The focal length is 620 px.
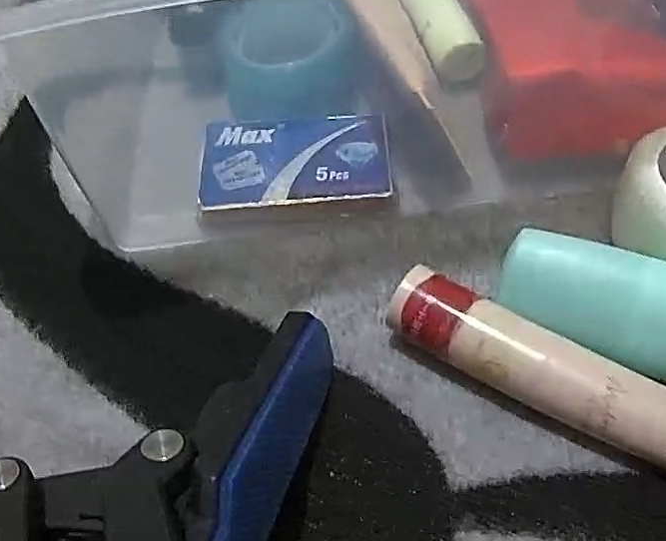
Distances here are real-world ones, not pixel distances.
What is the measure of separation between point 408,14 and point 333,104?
2.5 cm

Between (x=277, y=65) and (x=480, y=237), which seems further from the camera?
(x=480, y=237)

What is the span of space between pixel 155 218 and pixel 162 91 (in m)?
0.04

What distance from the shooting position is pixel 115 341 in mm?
136

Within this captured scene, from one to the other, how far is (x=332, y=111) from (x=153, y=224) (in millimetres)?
55

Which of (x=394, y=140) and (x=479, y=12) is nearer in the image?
(x=479, y=12)

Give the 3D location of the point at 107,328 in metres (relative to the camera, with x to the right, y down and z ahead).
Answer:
(-0.054, 0.015, 0.138)

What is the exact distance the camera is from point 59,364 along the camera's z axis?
0.13m

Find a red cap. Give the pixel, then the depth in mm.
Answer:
[436,311], 119 mm

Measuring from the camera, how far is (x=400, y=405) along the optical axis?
12.3 centimetres

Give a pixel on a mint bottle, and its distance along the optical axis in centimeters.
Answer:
[607,303], 11.5 centimeters

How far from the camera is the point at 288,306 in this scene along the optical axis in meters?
0.14

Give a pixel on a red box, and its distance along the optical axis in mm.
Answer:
(577, 59), 107 mm

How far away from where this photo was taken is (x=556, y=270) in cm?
11.9

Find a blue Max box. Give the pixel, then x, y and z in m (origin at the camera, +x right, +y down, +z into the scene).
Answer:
[298,164], at (-0.008, -0.022, 0.129)

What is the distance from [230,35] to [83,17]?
2.6 cm

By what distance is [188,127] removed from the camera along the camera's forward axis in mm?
116

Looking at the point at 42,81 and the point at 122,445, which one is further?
the point at 122,445

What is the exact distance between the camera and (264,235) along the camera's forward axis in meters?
0.15

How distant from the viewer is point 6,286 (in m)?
0.14

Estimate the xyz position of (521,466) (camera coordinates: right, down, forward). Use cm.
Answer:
(3.5, 4.0, 11.4)

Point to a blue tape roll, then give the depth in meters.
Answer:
[288, 54], 0.101 meters
